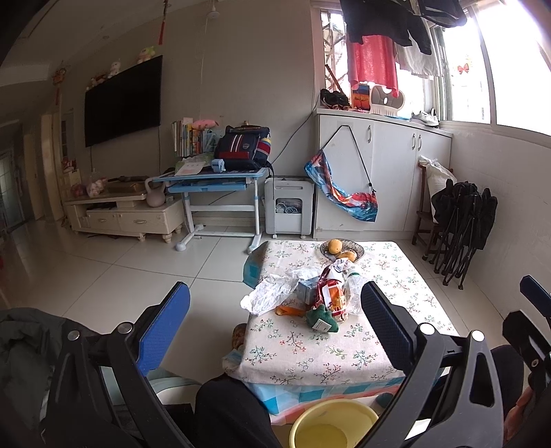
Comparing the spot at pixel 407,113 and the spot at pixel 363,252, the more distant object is the spot at pixel 407,113.
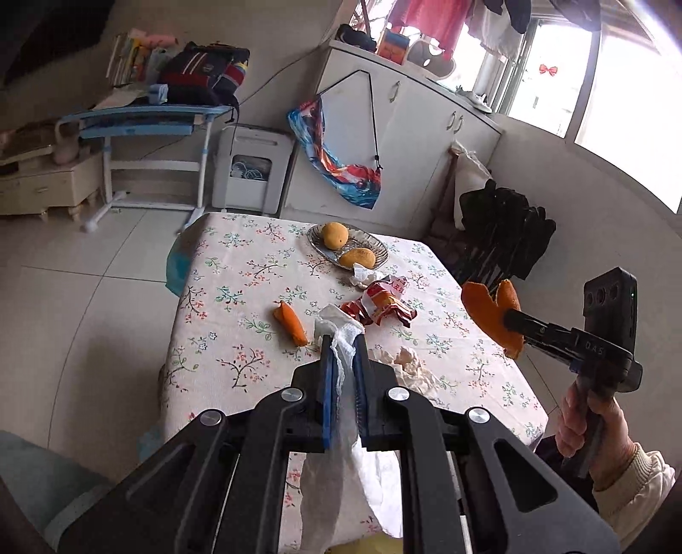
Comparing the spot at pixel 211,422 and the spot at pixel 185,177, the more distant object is the spot at pixel 185,177.
